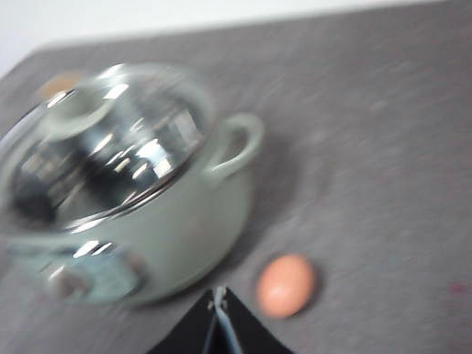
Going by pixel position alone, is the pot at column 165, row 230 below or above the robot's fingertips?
Above
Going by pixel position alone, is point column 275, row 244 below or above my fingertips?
Above
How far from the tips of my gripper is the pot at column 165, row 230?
Approximately 8.0 inches
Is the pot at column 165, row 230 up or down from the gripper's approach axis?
Down
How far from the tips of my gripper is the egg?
Approximately 8.9 inches
